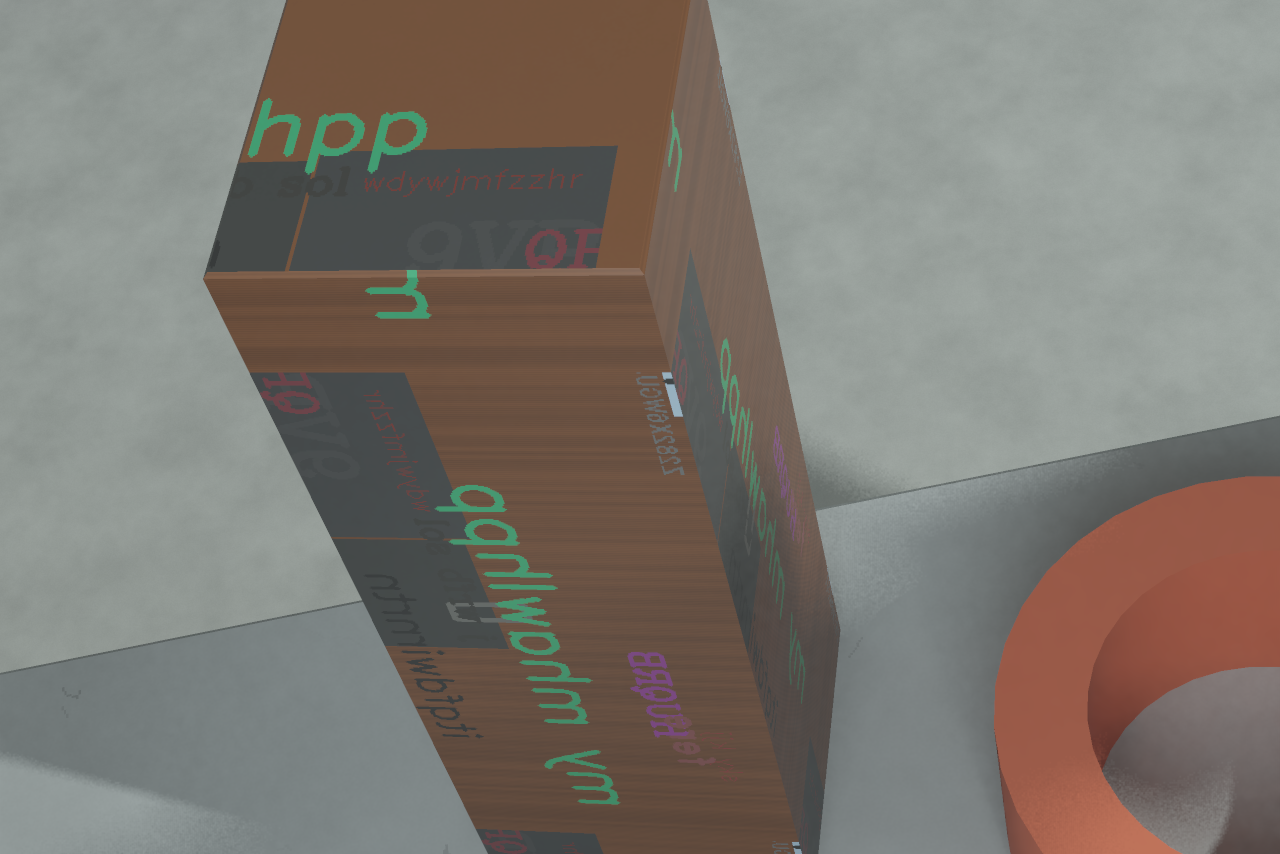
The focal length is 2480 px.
Give the range difference of the spot at pixel (268, 682) relative to the spot at pixel (413, 461). (in millimeters) Return JSON.
Answer: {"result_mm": 180}
How much distance separates the camera from the spot at pixel (97, 86), in millimeters? Return JSON.
Answer: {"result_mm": 1897}
Depth to the spot at pixel (1238, 594), please. (in millimeters) Return JSON.
Answer: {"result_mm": 532}
Checking: how far is the spot at pixel (1260, 262) from my camera right now, in millimeters? Return JSON.
Answer: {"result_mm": 1604}
How far are the spot at pixel (1238, 594) and the spot at pixel (1013, 644) from each other, in millimeters? Return JSON.
Answer: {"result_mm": 54}
I need to know: is the spot at pixel (258, 38) nearer the camera than the spot at pixel (1013, 644) is? Return JSON.
Answer: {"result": false}
Can you estimate how far the spot at pixel (1260, 262) is from the spot at pixel (258, 38), in millimeters? Return JSON.
Answer: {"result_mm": 777}
